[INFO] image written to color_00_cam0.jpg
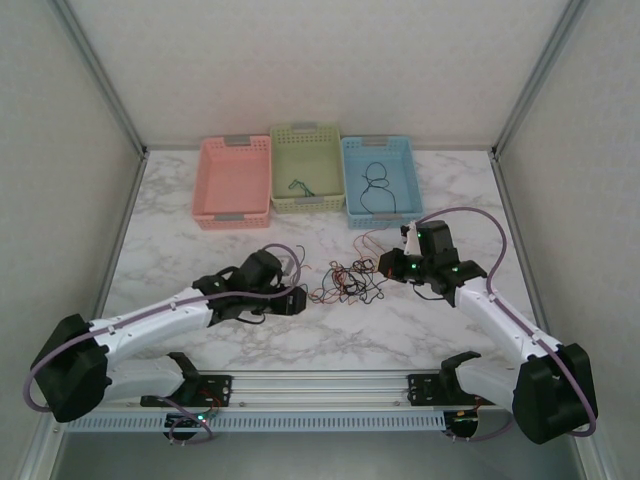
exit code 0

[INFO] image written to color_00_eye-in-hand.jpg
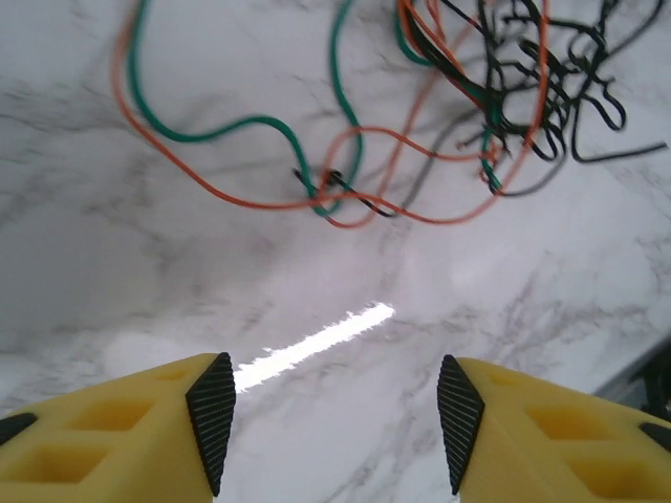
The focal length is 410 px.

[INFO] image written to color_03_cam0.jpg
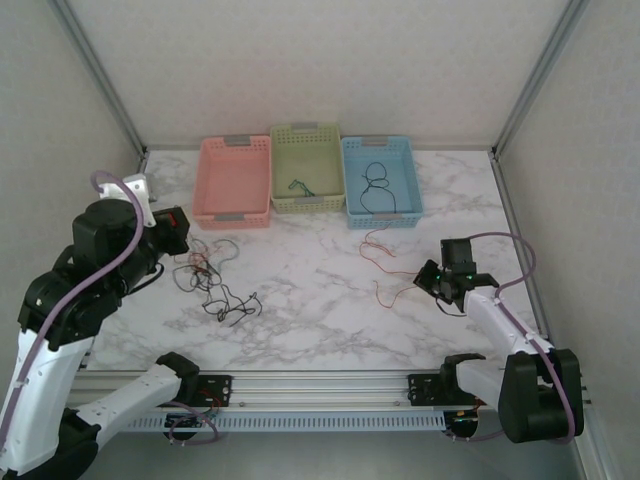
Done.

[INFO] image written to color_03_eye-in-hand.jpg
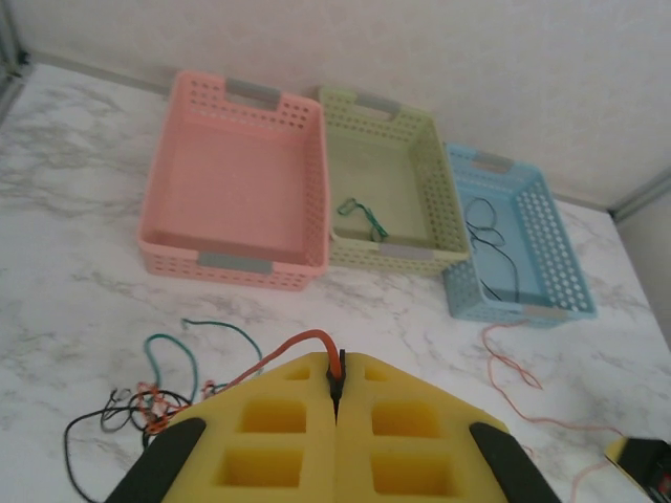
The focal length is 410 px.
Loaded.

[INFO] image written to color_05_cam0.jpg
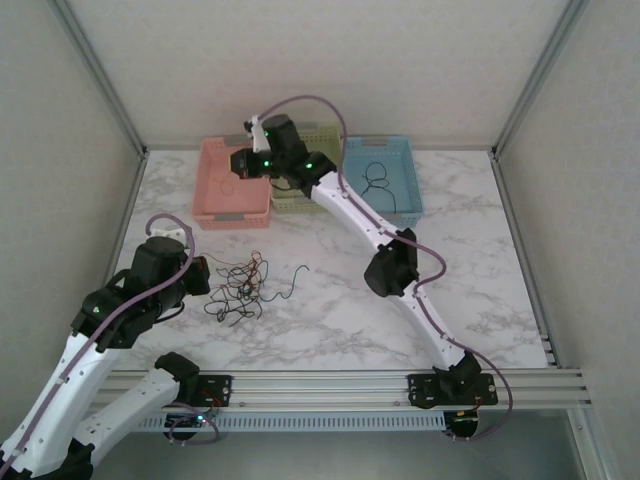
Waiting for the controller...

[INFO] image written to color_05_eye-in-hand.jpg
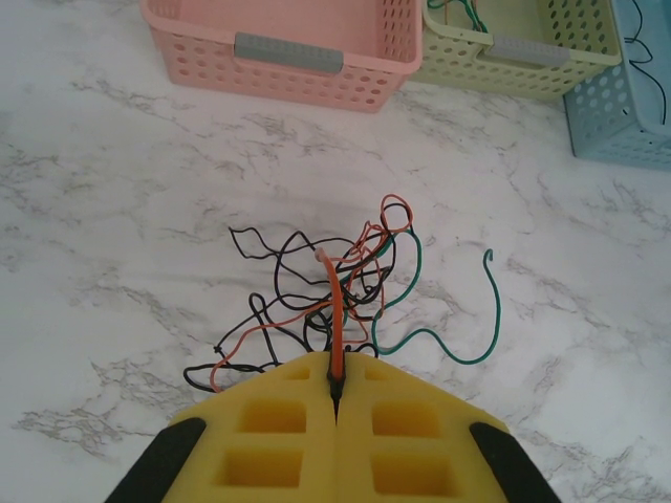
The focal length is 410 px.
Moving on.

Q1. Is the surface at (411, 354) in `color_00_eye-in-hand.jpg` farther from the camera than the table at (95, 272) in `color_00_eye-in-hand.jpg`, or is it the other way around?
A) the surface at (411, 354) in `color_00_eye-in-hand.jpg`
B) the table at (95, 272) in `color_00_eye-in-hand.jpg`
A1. A

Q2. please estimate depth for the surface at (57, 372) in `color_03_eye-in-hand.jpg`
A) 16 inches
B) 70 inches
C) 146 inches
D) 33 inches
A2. A

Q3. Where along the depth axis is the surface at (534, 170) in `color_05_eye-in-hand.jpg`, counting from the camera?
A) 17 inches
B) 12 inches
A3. A

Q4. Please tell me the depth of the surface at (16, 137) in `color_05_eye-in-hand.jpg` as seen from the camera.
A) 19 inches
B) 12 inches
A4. B

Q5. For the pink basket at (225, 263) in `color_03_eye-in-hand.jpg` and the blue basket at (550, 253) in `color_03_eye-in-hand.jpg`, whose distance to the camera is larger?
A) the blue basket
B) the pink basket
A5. A

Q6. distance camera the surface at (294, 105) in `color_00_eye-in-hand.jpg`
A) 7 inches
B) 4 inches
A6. A

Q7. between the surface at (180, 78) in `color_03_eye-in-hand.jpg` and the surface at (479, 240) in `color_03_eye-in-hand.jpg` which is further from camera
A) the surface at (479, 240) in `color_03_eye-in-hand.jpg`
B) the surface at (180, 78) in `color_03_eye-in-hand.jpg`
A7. A

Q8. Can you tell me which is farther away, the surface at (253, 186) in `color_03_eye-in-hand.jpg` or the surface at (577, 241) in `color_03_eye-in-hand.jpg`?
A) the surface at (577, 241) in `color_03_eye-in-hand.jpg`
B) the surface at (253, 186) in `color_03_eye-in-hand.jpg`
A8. A

